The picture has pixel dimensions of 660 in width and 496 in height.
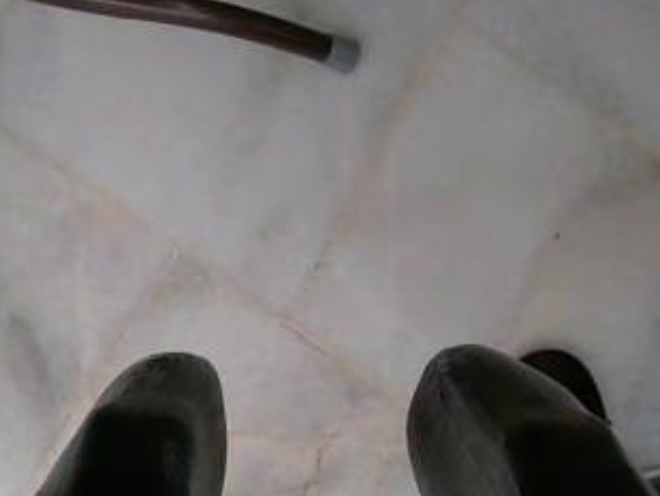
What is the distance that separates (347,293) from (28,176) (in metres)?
0.29

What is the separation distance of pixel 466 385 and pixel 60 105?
70.5 cm

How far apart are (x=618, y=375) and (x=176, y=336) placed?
13.48 inches

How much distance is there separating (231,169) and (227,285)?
93mm

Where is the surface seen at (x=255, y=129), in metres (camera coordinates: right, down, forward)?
(-0.061, -0.094, 0.708)

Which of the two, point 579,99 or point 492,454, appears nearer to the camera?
point 492,454

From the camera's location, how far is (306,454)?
676mm

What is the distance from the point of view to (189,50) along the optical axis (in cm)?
72.3

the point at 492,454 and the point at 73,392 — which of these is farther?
the point at 73,392

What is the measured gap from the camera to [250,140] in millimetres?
707

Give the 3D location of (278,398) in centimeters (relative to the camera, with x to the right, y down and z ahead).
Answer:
(-4.1, 12.1, 68.4)

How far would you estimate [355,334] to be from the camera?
2.228ft

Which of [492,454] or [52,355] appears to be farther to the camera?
[52,355]

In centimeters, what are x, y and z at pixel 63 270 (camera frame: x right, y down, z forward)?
(-22.7, 1.9, 72.4)

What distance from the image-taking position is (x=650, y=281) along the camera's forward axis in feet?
2.14

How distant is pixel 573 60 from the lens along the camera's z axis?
675 millimetres

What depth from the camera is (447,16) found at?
0.69 m

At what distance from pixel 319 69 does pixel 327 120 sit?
42 mm

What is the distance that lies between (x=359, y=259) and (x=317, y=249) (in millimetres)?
35

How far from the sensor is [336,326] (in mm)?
682

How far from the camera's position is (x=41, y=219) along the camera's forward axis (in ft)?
2.40
